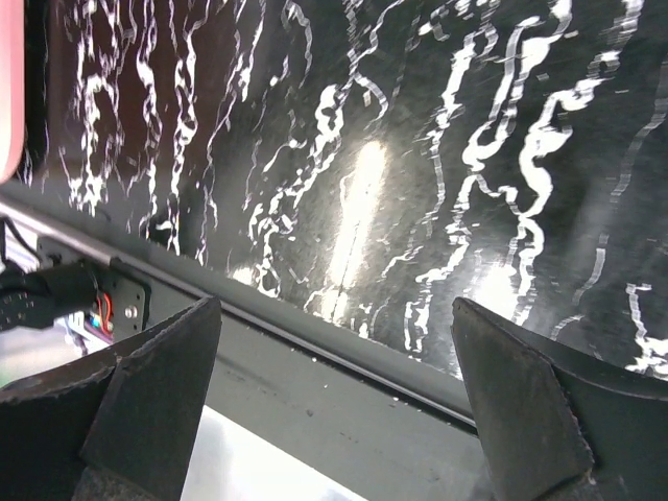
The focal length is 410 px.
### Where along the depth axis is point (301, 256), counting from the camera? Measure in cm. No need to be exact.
Approx. 38 cm.

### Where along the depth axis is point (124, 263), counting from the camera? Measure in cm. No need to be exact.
Approx. 49 cm.

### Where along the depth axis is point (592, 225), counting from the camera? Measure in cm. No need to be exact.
Approx. 28 cm.

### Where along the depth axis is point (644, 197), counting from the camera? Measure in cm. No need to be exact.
Approx. 27 cm.

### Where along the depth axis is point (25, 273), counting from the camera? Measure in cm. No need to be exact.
Approx. 42 cm.

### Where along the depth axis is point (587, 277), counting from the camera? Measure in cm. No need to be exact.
Approx. 29 cm.

